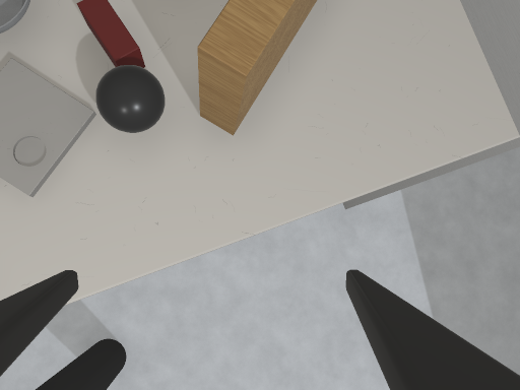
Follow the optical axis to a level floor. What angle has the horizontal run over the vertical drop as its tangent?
Around 11 deg
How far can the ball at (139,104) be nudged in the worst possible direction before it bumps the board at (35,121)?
Around 1.2 cm
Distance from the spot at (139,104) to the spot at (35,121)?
Around 10.4 cm
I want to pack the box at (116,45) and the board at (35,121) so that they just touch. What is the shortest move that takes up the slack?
Around 4.1 cm
